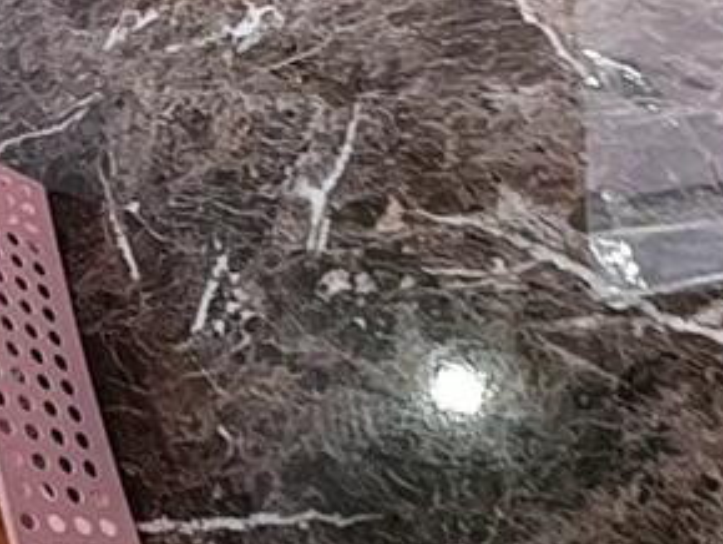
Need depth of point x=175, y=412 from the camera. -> 38.8 centimeters.
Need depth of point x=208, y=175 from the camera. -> 41.7 centimeters.
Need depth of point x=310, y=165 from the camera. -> 38.3 centimeters.
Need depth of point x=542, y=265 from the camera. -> 31.0 centimeters.
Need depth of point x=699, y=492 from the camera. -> 25.8 centimeters.
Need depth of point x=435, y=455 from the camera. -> 31.3 centimeters.
